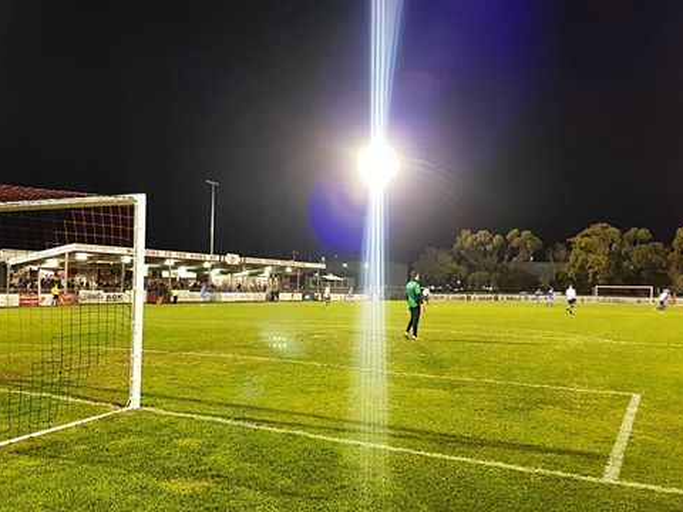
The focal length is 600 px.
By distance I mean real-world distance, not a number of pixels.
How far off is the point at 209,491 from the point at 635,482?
12.1 ft

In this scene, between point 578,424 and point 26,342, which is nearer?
point 578,424

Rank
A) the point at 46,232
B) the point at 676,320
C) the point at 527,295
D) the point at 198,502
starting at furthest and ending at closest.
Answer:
the point at 527,295, the point at 676,320, the point at 46,232, the point at 198,502

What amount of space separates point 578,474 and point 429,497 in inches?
62.9

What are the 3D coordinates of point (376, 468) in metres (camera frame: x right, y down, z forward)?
(0.32, 1.98, 5.54)

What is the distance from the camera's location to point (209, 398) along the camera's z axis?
8572 millimetres

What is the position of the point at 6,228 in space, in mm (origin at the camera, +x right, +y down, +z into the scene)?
(-8523, -704, 15110)

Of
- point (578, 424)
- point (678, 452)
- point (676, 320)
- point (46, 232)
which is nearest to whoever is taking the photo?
point (678, 452)

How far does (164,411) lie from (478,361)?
773 centimetres

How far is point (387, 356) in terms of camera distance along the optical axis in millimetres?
13930

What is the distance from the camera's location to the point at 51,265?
50883mm

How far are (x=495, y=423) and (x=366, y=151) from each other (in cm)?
3630

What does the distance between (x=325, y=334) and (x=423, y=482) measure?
1461 centimetres

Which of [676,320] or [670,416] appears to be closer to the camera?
[670,416]

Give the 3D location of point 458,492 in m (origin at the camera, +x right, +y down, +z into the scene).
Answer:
(0.96, 1.95, 4.91)

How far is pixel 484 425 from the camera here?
720 cm

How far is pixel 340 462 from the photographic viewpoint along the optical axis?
225 inches

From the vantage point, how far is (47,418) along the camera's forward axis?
7.28 meters

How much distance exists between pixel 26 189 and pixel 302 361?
6.39 meters

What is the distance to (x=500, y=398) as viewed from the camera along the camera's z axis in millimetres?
8994

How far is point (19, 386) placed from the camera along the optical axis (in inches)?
374

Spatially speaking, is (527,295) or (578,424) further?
(527,295)

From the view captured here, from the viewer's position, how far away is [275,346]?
1570 cm
